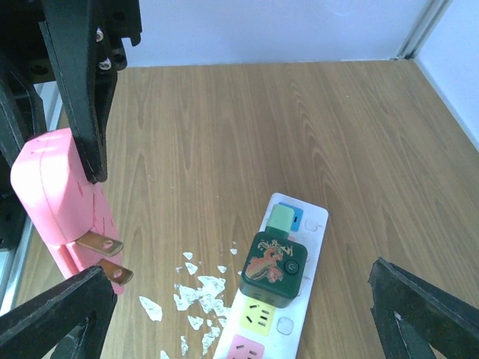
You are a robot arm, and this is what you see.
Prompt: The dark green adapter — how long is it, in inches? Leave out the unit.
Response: 4.0

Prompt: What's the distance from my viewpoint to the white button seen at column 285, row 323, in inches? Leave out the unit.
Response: 12.2

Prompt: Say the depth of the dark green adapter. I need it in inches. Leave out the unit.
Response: 11.0

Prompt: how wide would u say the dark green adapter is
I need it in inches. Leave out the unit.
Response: 2.2

